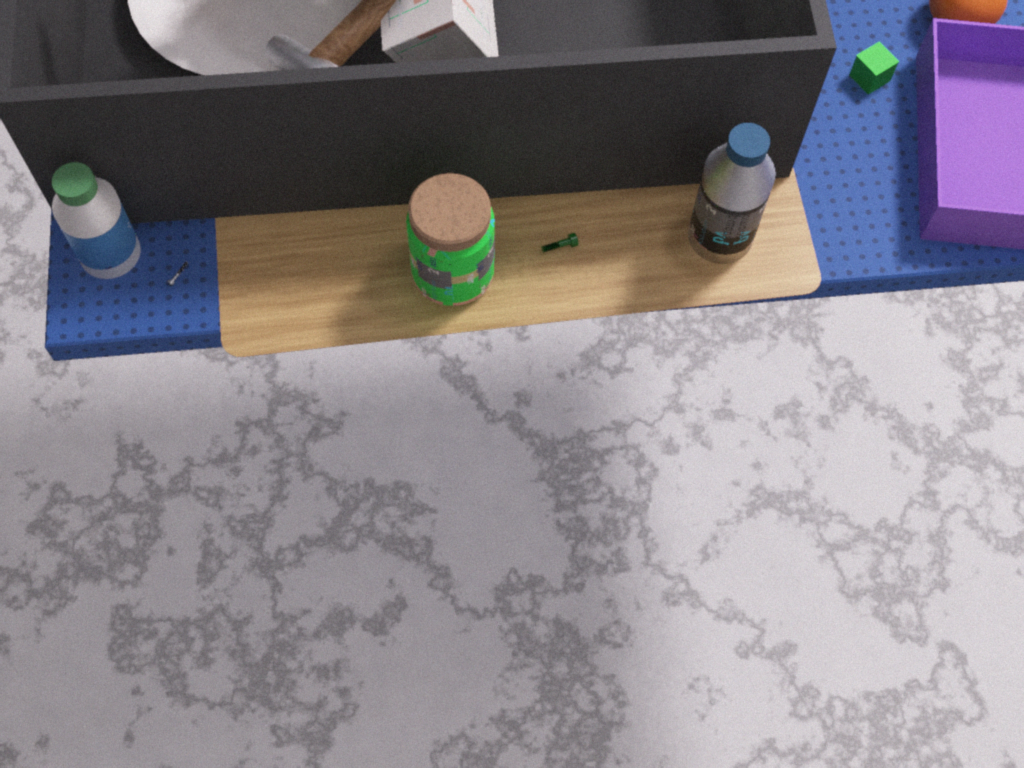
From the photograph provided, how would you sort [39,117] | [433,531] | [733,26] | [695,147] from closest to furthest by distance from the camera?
[39,117], [695,147], [733,26], [433,531]

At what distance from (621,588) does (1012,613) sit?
55.4 cm

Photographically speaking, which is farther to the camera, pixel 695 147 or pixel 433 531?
pixel 433 531

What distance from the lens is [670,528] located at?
195.5 centimetres

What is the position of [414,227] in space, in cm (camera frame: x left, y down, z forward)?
(7.1, -11.5, 99.0)

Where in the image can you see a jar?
(451, 239)

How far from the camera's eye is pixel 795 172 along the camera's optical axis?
1131mm

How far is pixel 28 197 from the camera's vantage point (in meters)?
2.168

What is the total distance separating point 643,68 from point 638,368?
110.9cm

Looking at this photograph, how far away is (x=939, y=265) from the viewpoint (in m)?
1.096

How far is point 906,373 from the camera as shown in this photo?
6.767ft

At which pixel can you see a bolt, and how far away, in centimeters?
(562, 243), 108.9 centimeters

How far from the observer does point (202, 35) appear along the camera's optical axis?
1.170 meters

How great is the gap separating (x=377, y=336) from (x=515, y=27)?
1.051 feet

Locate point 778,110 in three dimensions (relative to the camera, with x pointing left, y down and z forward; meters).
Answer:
(-0.205, -0.210, 1.038)

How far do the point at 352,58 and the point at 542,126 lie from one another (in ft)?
0.753

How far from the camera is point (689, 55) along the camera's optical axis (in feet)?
3.176

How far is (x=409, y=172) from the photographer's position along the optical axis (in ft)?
3.507

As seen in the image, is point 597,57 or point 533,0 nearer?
point 597,57
